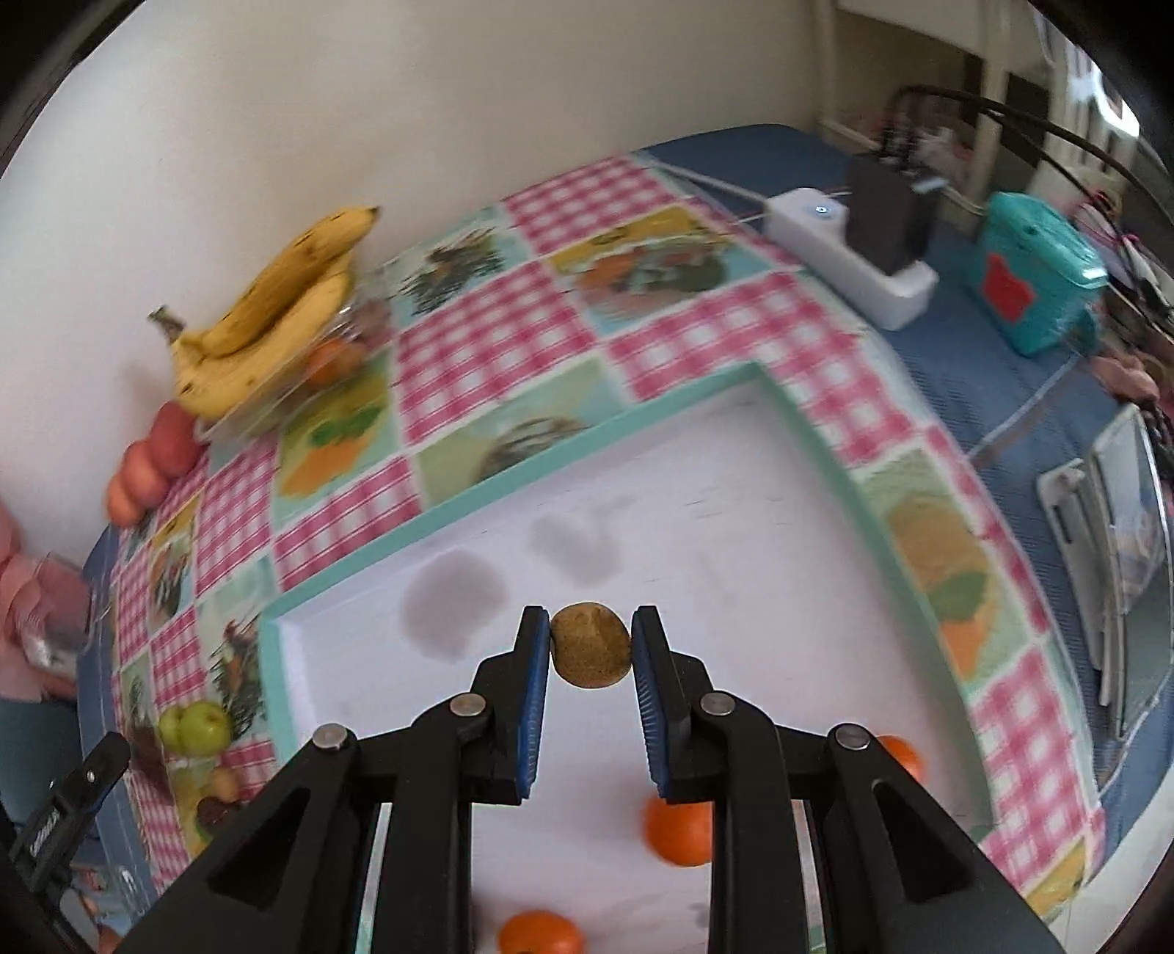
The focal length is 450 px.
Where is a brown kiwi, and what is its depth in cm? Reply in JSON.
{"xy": [591, 646], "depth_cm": 11.6}
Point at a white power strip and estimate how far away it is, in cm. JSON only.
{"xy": [844, 264], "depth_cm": 19.7}
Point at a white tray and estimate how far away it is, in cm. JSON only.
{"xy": [734, 514], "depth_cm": 18.2}
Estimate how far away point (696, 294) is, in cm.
22.4
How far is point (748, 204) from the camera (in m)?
0.26
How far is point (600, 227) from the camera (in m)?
0.29
